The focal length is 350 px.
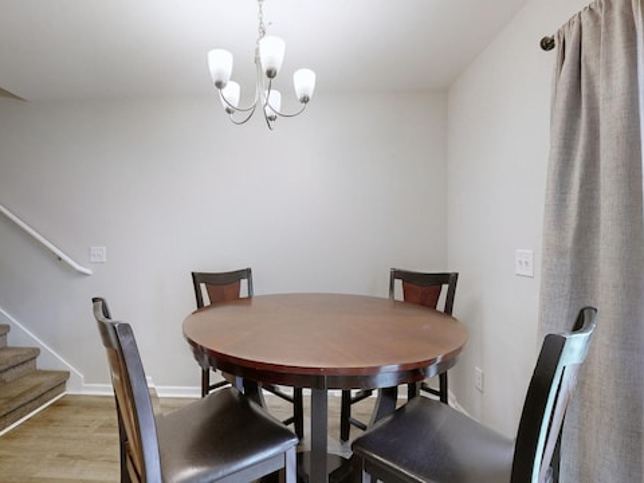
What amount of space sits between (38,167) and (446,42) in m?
3.05

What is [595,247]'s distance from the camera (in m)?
1.37

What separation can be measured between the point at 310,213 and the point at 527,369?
1.63 metres

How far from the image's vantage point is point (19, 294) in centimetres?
260

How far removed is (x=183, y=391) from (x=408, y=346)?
212 centimetres

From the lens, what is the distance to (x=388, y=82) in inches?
101

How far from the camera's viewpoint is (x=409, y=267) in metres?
2.74

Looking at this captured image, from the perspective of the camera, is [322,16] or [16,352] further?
[16,352]

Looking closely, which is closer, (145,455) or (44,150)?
(145,455)

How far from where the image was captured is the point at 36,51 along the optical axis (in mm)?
1927

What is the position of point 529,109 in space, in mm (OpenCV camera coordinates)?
(977, -631, 1785)

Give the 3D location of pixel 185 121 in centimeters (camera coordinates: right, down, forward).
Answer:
(-106, -93, 263)

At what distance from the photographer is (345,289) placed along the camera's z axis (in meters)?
2.72

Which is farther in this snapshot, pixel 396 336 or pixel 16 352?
pixel 16 352

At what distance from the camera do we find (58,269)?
261 cm

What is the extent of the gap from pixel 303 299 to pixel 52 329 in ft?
7.06

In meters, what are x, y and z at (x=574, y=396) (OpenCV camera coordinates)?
(0.90, 0.56, 1.36)

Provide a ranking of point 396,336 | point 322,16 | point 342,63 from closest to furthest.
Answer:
1. point 396,336
2. point 322,16
3. point 342,63

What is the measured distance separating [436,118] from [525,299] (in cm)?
150

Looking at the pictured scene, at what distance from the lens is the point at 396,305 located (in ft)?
6.47

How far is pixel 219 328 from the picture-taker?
1.43 meters

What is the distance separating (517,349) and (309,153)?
1818 mm

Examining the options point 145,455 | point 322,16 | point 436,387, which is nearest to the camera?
point 145,455
